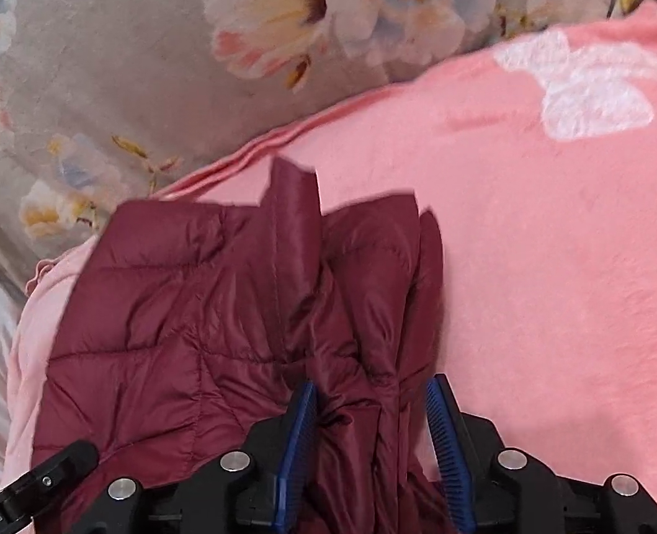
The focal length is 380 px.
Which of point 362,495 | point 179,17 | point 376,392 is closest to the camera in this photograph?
point 362,495

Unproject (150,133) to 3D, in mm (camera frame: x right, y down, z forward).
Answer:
(-279, -209, 528)

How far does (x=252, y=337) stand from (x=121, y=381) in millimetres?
91

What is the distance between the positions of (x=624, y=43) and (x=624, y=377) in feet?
1.534

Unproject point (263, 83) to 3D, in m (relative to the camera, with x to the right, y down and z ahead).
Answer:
(-0.093, -0.249, 0.477)

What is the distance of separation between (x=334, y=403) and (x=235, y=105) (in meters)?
0.483

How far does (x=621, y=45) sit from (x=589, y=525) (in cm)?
53.9

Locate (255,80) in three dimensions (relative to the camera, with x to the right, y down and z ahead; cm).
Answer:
(-10.3, -25.1, 47.2)

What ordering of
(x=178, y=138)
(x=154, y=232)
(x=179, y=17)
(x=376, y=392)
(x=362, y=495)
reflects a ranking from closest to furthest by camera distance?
(x=362, y=495) → (x=376, y=392) → (x=154, y=232) → (x=179, y=17) → (x=178, y=138)

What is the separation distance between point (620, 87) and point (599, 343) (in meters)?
0.284

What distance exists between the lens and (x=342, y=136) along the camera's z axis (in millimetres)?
436

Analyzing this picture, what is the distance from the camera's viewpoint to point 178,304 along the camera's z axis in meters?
0.206

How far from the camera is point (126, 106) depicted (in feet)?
1.576

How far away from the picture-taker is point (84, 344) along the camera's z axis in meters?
0.202

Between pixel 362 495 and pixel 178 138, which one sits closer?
pixel 362 495

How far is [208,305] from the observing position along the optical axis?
19.1cm

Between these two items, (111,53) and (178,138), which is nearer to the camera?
(111,53)

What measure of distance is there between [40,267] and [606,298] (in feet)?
3.034

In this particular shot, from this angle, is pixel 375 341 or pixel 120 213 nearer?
pixel 375 341

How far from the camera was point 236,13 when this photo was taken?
387 mm

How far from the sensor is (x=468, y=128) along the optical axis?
34.1 centimetres

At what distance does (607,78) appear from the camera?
0.282 meters

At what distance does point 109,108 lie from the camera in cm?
48.0
